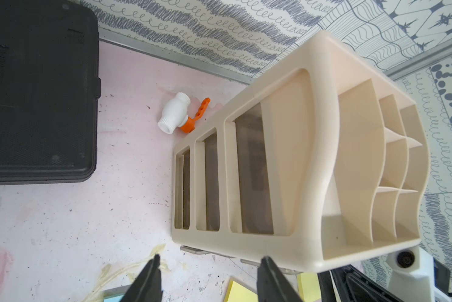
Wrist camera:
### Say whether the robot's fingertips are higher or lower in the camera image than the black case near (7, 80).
Lower.

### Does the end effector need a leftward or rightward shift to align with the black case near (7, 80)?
Left.

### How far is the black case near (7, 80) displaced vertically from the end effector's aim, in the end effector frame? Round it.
5 centimeters up.

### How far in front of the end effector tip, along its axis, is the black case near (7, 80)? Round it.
Approximately 17 centimeters.

